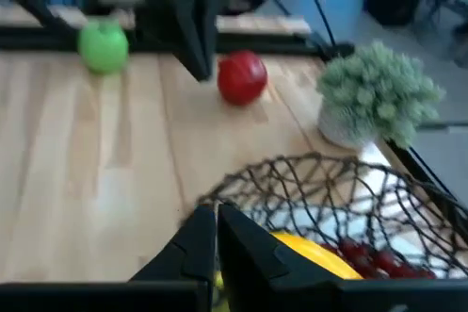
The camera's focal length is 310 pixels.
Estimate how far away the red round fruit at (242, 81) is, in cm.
48.2
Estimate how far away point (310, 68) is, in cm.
62.5
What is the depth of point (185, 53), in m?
0.283
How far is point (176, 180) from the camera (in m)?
0.396
